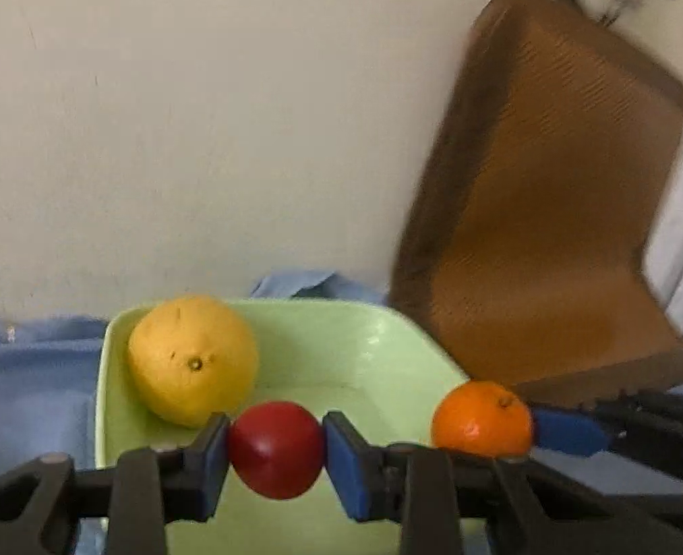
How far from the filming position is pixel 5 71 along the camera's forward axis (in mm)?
194

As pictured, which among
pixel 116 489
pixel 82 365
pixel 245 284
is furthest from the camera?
pixel 245 284

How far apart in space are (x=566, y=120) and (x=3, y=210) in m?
0.379

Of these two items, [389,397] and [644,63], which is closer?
[389,397]

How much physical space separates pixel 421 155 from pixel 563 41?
0.448ft

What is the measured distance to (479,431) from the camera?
16.9cm

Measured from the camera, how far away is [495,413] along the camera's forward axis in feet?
0.566

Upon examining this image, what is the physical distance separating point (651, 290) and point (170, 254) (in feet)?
1.741

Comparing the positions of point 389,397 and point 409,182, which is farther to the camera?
point 409,182

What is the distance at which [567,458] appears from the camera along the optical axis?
0.914ft

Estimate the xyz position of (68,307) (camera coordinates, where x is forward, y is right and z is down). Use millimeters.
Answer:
(276, -167, 17)

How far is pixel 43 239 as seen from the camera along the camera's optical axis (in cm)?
24.9

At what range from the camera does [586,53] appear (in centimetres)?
31.5

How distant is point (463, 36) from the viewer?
0.299 meters

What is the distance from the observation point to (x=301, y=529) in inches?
7.57

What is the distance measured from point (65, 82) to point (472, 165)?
254 millimetres

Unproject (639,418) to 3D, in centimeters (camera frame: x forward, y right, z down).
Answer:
(16.4, 11.7, 5.1)

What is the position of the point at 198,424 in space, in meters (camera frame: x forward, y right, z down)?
(0.224, -0.067, 0.070)

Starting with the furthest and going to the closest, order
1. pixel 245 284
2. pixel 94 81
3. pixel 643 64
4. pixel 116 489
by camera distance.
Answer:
pixel 643 64
pixel 245 284
pixel 94 81
pixel 116 489

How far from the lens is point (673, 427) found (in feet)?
0.502

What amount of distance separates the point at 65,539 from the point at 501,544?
0.077 m

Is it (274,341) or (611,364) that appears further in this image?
(611,364)

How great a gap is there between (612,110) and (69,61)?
392 mm
